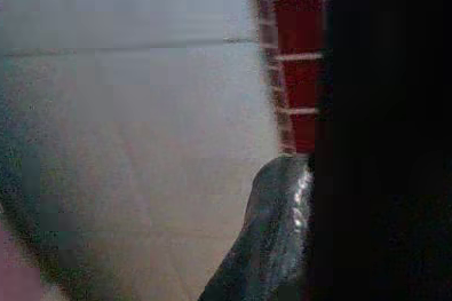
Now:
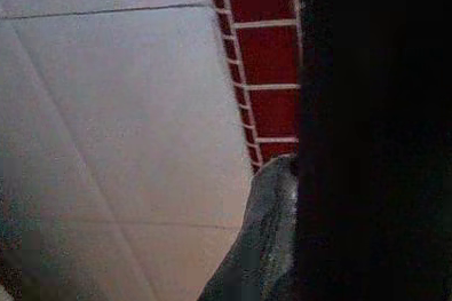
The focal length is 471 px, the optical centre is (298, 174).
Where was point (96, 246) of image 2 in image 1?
[141, 256]
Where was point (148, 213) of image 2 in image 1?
[191, 224]
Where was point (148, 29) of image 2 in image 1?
[204, 60]
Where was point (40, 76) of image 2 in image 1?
[107, 100]
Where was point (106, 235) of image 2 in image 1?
[151, 245]
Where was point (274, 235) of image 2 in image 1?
on the gripper
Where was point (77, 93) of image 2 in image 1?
[137, 115]
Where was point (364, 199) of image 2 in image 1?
on the gripper
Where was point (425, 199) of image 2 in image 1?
on the gripper
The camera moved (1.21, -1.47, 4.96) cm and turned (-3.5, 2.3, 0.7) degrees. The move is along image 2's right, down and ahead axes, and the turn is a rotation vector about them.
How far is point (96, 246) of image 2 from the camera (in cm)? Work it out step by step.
In image 1: (141, 256)
Lens distortion: small
Corrected for the turn = (141, 256) rotated by (3.5, -2.3, -0.7) degrees = (122, 230)
Disparity in x = 122 − 96 = 26 px
Pixels from centre = 122 − 298 = -176 px
Depth = (focal length × move right − pixels from centre × move ahead) / disparity = (471 × 1.21 − (-176) × 4.96) / 26 = (569.91 − (-872.96)) / 26 = 1442.87 / 26 = 55.5 cm
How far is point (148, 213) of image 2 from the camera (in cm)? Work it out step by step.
In image 1: (191, 224)
Lens distortion: small
Corrected for the turn = (191, 224) rotated by (3.5, -2.3, -0.7) degrees = (172, 197)
Disparity in x = 172 − 148 = 24 px
Pixels from centre = 172 − 298 = -126 px
Depth = (focal length × move right − pixels from centre × move ahead) / disparity = (471 × 1.21 − (-126) × 4.96) / 24 = (569.91 − (-624.96)) / 24 = 1194.87 / 24 = 49.8 cm
